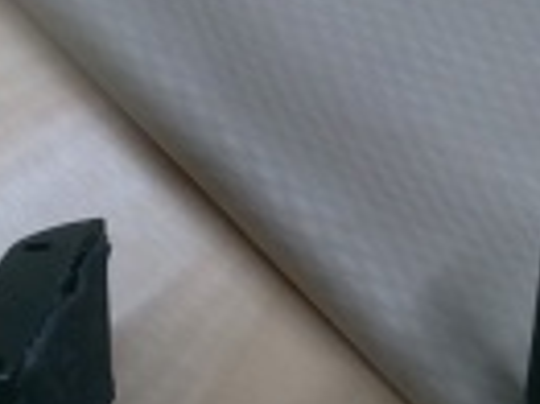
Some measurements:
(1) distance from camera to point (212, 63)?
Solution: ~13.0 centimeters
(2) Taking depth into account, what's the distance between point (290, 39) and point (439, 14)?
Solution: ~2.5 centimeters
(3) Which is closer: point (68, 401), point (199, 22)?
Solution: point (68, 401)
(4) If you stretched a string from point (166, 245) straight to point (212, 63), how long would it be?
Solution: ~2.9 centimeters
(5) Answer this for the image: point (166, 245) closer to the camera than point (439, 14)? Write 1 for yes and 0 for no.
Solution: 1
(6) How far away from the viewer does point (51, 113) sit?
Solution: ~12.3 centimeters
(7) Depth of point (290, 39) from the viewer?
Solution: ~13.5 centimeters
